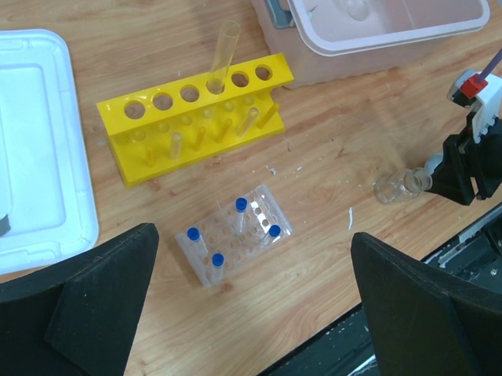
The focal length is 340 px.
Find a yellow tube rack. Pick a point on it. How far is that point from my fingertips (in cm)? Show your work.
Where the fingertips would meet: pixel (252, 233), depth ~ 14.9 cm
Yellow tube rack: pixel (219, 121), depth ~ 45.1 cm
Forward = object depth - fingertip depth = 45.1 - 14.9 = 30.2 cm
Right of the fingertips ~ -4.5 cm
Down from the fingertips ~ -11.1 cm
Total distance = sqrt(forward**2 + right**2 + down**2) = sqrt(30.2**2 + (-4.5)**2 + (-11.1)**2) = 32.5 cm
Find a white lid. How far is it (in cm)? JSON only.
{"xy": [1, 168], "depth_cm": 39.7}
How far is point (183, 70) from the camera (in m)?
0.48
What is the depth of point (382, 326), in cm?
11.2
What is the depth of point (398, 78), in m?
0.58
